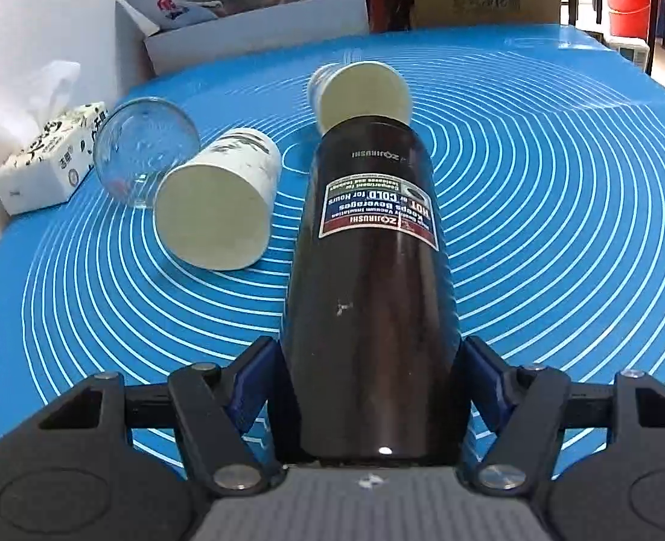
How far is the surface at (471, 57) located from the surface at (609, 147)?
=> 23.4 cm
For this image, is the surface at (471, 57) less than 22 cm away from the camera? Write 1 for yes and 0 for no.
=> 0
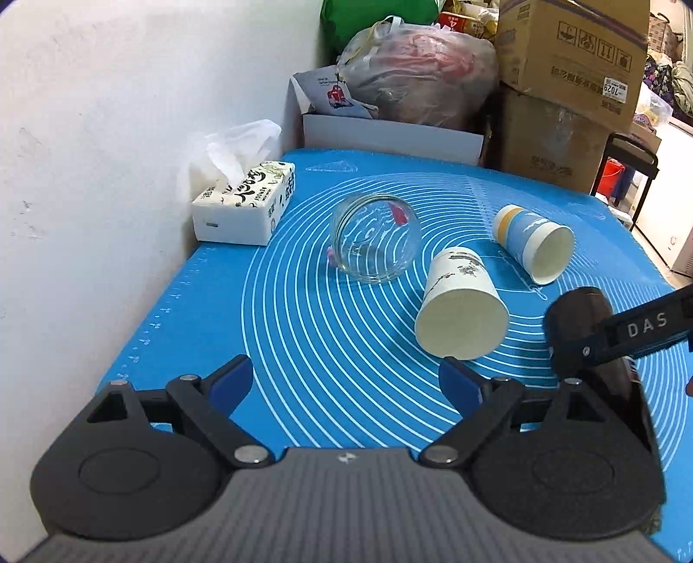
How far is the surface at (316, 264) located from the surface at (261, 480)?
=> 27.7 cm
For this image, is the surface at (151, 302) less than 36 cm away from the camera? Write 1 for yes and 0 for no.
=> 1
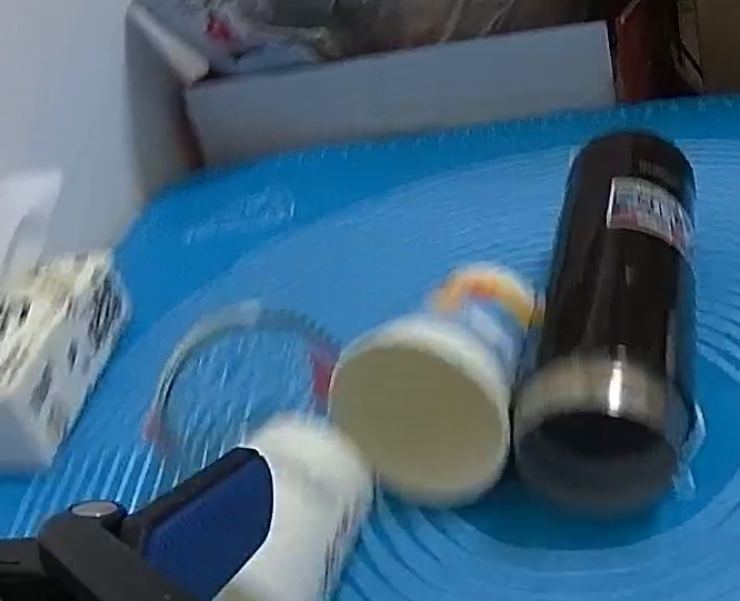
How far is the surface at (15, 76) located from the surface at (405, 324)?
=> 37.6 cm
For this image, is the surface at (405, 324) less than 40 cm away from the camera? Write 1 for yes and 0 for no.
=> 1
